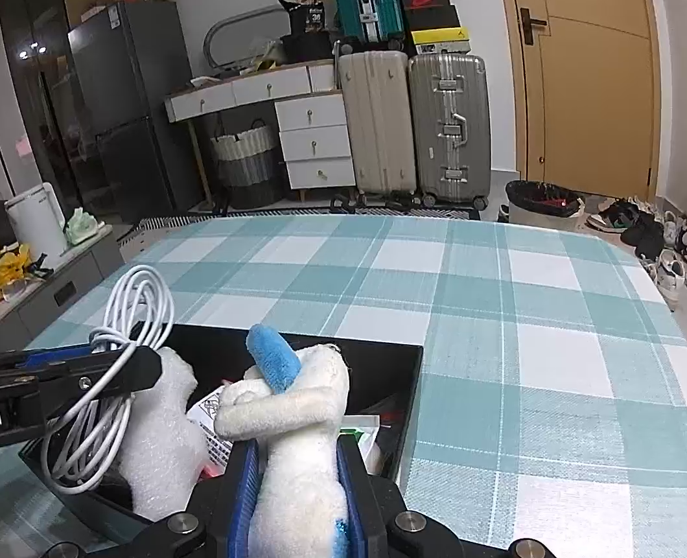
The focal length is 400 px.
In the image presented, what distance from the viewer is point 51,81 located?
1960mm

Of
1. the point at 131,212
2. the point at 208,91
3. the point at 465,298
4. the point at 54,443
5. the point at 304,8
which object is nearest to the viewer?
the point at 54,443

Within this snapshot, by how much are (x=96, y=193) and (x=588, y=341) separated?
117.11 inches

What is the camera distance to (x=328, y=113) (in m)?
1.79

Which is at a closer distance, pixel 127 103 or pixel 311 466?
pixel 311 466

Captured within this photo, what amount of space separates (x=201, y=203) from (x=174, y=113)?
0.61 metres

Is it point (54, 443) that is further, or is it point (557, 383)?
point (557, 383)

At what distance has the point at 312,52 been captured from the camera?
1.70 m

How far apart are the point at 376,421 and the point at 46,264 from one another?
1.07 m

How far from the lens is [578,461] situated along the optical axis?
19.2 centimetres

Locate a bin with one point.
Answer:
[541, 202]

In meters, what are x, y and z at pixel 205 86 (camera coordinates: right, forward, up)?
(-0.676, 1.830, 1.041)

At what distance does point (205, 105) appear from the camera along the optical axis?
1887 millimetres

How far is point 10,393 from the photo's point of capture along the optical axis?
0.269 ft

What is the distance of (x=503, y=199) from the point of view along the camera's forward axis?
186.9cm

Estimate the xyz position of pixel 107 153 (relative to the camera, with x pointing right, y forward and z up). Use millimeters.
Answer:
(-1440, 2127, 864)

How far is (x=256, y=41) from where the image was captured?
5.762ft

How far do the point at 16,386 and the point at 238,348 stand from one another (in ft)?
0.45
